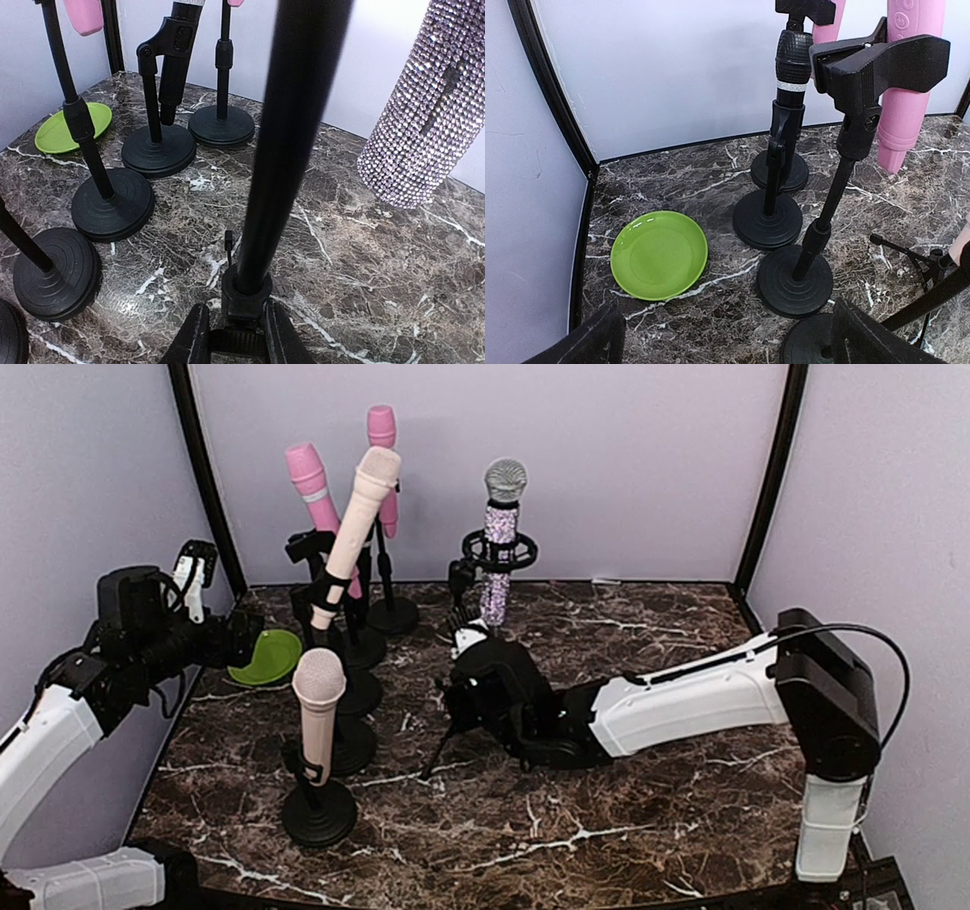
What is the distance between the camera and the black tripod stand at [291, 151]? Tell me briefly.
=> 1.6 in from the camera.
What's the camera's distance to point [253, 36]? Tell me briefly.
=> Roughly 17.1 in.
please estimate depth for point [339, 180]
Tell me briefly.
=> 14.1 in from the camera.
